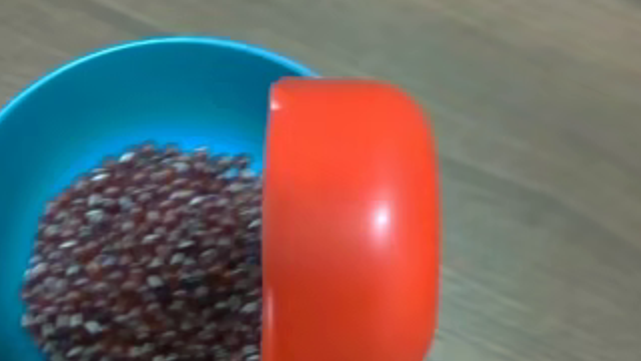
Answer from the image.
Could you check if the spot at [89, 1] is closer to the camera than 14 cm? no
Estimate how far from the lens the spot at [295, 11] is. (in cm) 36.5
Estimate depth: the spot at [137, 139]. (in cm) 27.0
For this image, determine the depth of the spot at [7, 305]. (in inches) 9.2
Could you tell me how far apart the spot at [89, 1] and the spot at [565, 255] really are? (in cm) 29.0
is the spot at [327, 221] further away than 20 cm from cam no
